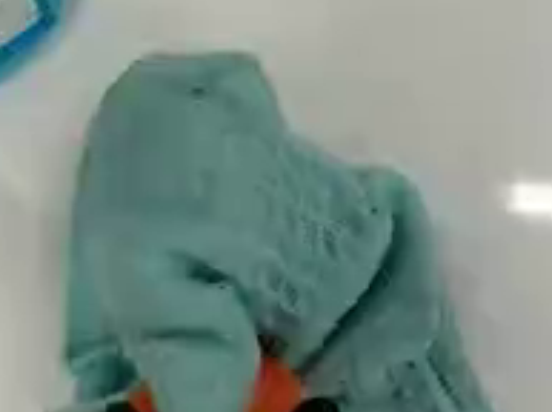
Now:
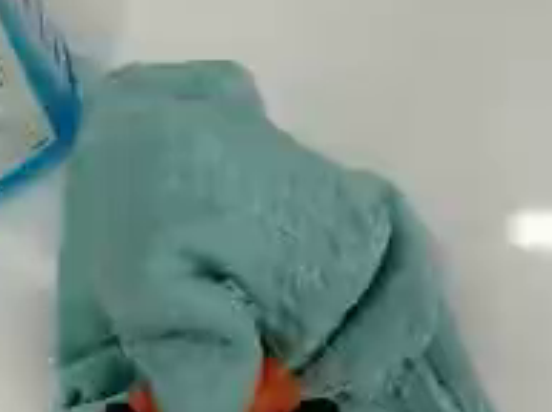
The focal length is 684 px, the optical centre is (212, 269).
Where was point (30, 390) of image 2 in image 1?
[17, 265]
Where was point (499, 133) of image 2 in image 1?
[475, 16]
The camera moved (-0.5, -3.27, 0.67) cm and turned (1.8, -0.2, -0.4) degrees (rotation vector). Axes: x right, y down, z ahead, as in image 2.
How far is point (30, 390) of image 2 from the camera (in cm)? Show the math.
Same point in image 1: (17, 265)
Lens distortion: small
With the camera's turn undone = (17, 265) rotated by (-1.8, 0.2, 0.4) degrees = (19, 285)
Parallax in y = 285 − 390 = -105 px
Pixels from centre = 285 − 269 = 16 px
Depth = (focal length × move down − pixels from centre × move ahead) / parallax = (684 × (-3.27) − 16 × 0.67) / (-105) = (-2236.68 − 10.72) / (-105) = -2247.4 / (-105) = 21.4 cm
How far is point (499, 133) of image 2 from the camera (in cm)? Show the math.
Same point in image 1: (475, 16)
Lens distortion: small
With the camera's turn undone = (475, 16) rotated by (-1.8, 0.2, 0.4) degrees = (477, 42)
Parallax in y = 42 − 133 = -91 px
Pixels from centre = 42 − 269 = -227 px
Depth = (focal length × move down − pixels from centre × move ahead) / parallax = (684 × (-3.27) − (-227) × 0.67) / (-91) = (-2236.68 − (-152.09)) / (-91) = -2084.59 / (-91) = 22.9 cm
